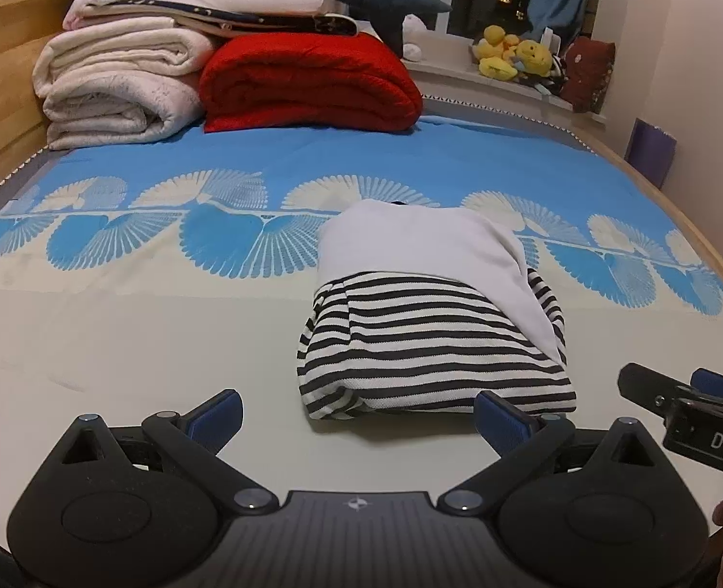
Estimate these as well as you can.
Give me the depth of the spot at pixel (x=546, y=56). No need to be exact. 46 inches
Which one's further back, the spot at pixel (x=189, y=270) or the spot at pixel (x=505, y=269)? The spot at pixel (x=189, y=270)
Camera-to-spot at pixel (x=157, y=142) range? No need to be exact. 31 inches
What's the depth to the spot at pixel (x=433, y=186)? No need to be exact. 27 inches
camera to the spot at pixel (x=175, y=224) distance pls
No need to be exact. 20 inches
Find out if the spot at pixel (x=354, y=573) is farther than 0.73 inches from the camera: Yes
